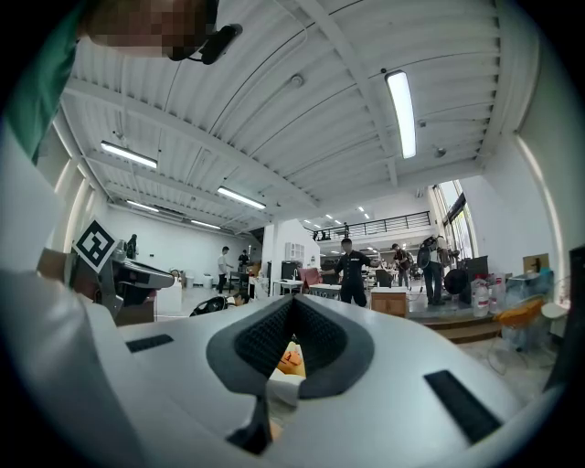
Weighing the surface at 407,128 against the surface at 282,281 for camera distance, the nearer is the surface at 407,128.
The z-distance from the camera to the surface at 259,130 is 1.68 m.
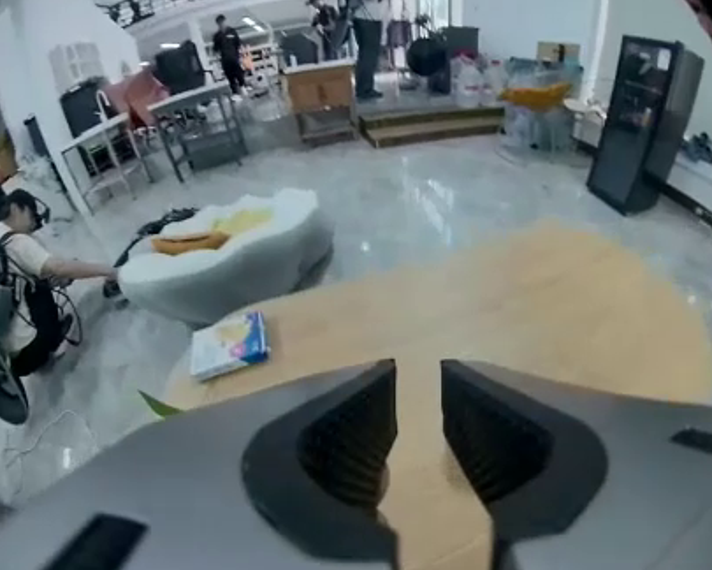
Weighing the surface at 473,217 against the surface at 378,190 for camera distance, the nearer is the surface at 473,217.
The z-distance from the camera to the surface at 491,190 is 1.56 m.
